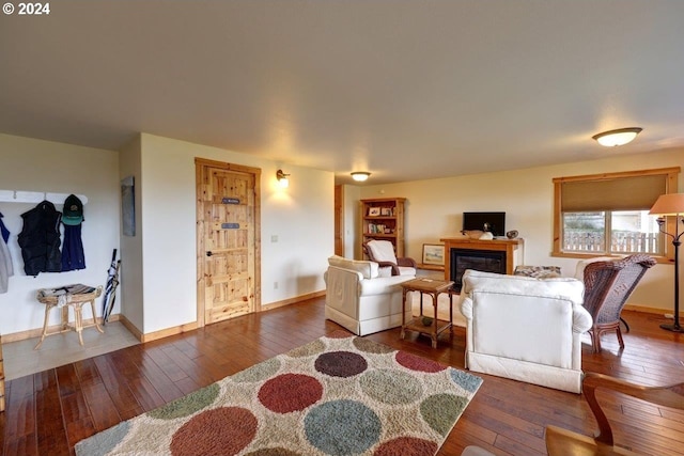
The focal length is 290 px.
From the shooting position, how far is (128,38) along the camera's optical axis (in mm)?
1638

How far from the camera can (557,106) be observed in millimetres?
2584

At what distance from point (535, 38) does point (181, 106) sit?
2.73m

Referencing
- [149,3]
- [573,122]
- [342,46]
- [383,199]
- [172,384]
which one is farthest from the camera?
[383,199]

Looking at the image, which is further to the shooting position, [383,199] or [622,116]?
[383,199]

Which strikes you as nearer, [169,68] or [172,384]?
[169,68]

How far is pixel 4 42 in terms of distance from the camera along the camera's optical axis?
1639 mm

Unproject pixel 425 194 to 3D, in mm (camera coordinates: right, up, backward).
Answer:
(2004, 791, -6816)

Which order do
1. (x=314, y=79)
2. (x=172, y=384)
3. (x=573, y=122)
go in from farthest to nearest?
(x=573, y=122)
(x=172, y=384)
(x=314, y=79)

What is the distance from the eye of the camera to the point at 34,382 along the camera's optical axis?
8.21ft

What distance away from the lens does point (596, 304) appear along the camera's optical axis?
9.64 feet

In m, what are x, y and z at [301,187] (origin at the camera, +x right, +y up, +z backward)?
(-0.73, 0.74, -5.20)

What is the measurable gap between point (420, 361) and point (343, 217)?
5072 mm

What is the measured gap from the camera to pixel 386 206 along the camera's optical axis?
745cm

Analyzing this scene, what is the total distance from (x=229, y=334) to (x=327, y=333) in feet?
4.06

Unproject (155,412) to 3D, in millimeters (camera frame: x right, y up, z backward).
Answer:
(-1363, -1351, -2086)

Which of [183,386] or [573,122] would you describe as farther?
[573,122]

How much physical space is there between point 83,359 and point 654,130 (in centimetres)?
672

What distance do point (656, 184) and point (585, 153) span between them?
1191 mm

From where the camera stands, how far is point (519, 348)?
2.48 metres

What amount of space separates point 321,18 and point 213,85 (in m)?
1.14

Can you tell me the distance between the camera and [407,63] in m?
1.89

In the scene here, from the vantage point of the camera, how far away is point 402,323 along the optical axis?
3.54 m
